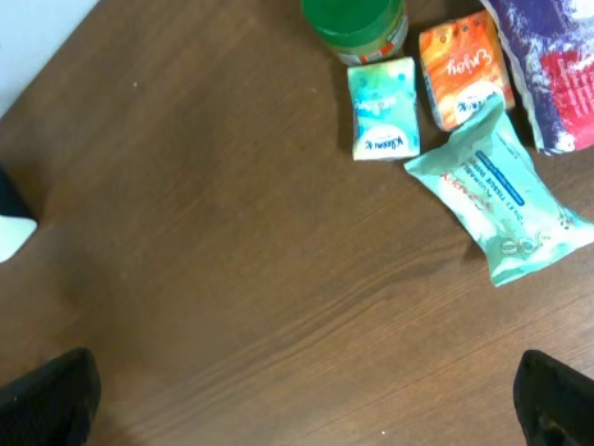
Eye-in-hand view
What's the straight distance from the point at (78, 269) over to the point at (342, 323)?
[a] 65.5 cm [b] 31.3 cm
b

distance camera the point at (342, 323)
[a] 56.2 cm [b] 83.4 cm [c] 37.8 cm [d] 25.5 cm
c

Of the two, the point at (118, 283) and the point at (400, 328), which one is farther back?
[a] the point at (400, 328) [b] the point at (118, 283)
b

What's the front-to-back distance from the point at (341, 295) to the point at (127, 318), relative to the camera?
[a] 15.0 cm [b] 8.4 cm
b

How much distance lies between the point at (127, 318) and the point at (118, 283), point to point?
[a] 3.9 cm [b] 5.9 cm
a

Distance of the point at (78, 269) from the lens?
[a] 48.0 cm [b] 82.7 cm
a

